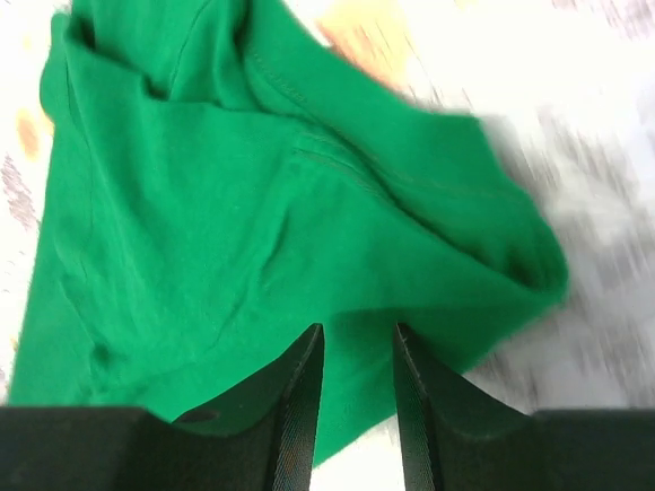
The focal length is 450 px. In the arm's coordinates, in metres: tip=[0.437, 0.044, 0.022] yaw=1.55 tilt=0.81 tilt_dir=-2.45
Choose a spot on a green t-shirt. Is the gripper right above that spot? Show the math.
Green t-shirt: pixel (226, 203)
Spot straight below the gripper: (367, 327)
Gap right in the image ≈ -0.066 m
Gap up in the image ≈ 0.038 m
Image right, in the arm's axes = (cos(yaw), sin(yaw)) = (cos(1.55), sin(1.55)) = (0.021, 1.000)
Image up, in the arm's axes = (-sin(yaw), cos(yaw)) = (-1.000, 0.021)
Move = gap right * image right + gap up * image up = -0.066 * (0.021, 1.000) + 0.038 * (-1.000, 0.021) = (-0.039, -0.065) m
Target = tip + move = (0.437, 0.044) + (-0.039, -0.065) = (0.398, -0.021) m
Distance to move = sqrt((-0.039)^2 + (-0.065)^2) = 0.076 m
Lined up (within 0.02 m)? 0.076 >= 0.02, so no
